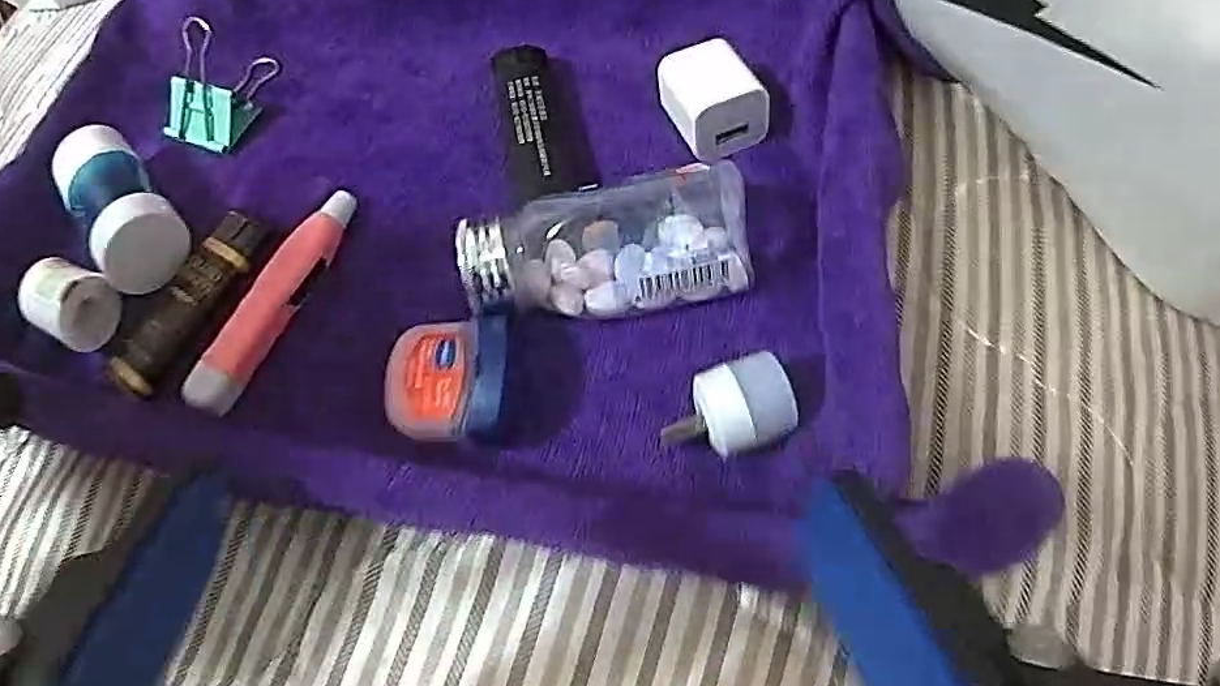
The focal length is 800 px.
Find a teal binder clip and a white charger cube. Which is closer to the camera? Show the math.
Teal binder clip: pixel (205, 116), depth ≈ 31.1 cm
White charger cube: pixel (711, 98), depth ≈ 24.1 cm
Depths: 24.1 < 31.1
Answer: white charger cube
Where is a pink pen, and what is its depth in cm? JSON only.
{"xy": [285, 281], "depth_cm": 25.4}
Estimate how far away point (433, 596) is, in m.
0.203
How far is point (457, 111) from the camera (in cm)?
29.7
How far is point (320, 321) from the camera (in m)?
0.257
